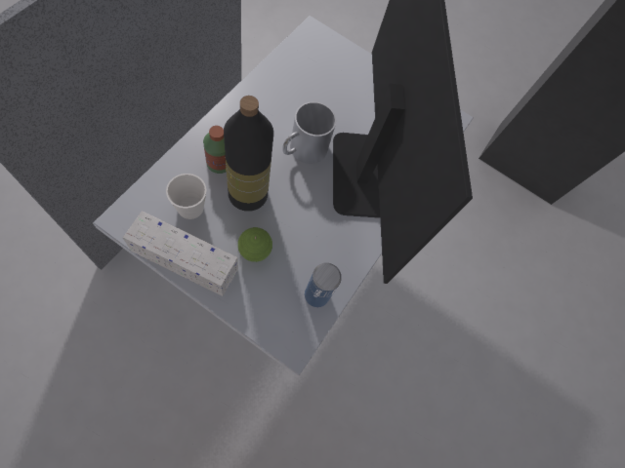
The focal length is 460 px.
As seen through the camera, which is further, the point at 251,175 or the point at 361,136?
the point at 361,136

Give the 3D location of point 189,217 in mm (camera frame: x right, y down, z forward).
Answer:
(-258, -34, 961)

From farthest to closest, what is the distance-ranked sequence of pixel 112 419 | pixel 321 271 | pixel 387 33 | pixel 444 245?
pixel 444 245, pixel 112 419, pixel 387 33, pixel 321 271

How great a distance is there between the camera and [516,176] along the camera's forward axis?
2009 mm

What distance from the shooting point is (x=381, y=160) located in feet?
3.117

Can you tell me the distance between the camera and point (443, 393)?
1635 millimetres

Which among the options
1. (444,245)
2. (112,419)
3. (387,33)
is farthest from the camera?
(444,245)

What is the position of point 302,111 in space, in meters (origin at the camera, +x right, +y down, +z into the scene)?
(-0.023, -0.271, 1.009)

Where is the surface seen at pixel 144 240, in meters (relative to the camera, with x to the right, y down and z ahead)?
(-0.319, 0.012, 0.862)

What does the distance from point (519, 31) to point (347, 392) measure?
2.076 m

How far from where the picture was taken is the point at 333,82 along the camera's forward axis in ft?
3.831

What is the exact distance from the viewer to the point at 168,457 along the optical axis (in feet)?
4.725

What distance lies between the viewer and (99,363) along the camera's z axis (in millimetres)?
1519

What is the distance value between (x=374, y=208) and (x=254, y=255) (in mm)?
302

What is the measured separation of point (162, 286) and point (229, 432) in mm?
558

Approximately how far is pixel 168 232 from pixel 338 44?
2.309ft

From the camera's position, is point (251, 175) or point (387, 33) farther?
point (387, 33)

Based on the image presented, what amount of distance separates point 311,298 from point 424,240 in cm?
29.9

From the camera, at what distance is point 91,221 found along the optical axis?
1.396 m

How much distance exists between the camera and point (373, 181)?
1.057m

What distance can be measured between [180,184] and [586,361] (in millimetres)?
1668

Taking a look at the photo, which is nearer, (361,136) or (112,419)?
(361,136)

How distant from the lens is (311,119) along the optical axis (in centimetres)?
105.0
